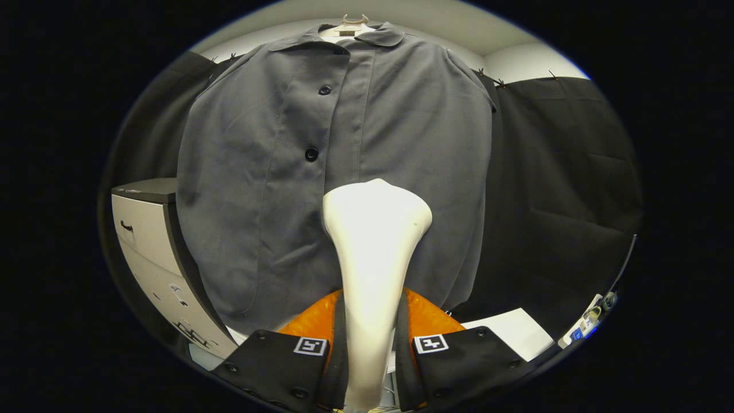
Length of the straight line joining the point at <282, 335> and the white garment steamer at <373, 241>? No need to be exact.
9 centimeters
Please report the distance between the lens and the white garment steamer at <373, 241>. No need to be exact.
13 centimeters
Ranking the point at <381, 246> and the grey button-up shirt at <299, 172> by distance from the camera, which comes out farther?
the grey button-up shirt at <299, 172>
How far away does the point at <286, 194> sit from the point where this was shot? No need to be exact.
21 centimeters
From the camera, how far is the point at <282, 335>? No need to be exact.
6 centimeters
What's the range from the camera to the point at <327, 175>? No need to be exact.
22 centimeters
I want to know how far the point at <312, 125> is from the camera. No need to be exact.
20 centimeters
